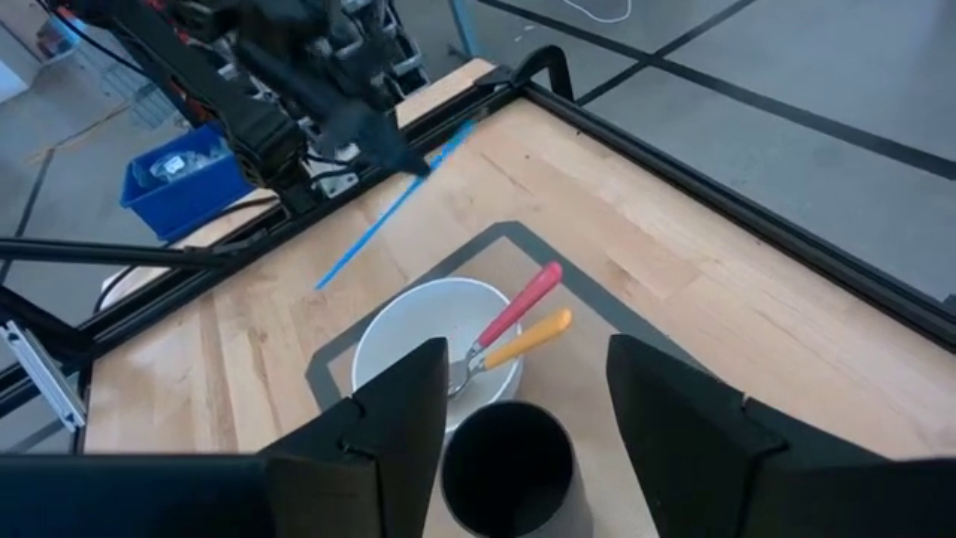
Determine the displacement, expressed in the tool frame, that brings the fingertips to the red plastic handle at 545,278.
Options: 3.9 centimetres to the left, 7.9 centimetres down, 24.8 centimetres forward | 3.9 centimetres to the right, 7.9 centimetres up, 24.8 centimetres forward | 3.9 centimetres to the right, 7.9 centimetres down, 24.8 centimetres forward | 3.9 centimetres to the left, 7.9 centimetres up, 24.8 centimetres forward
3.9 centimetres to the right, 7.9 centimetres down, 24.8 centimetres forward
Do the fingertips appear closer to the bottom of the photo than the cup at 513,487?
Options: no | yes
no
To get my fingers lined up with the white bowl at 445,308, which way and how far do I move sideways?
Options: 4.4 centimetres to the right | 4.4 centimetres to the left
4.4 centimetres to the left
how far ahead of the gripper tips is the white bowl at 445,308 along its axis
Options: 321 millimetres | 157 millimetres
321 millimetres
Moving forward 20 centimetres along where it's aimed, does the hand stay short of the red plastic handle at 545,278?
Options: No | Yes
Yes
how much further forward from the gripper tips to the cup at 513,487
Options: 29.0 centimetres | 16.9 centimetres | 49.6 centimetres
16.9 centimetres
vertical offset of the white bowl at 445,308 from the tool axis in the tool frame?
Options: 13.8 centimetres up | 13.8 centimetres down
13.8 centimetres down
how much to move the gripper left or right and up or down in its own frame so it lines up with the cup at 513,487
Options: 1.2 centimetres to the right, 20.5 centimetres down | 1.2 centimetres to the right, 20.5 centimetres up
1.2 centimetres to the right, 20.5 centimetres down
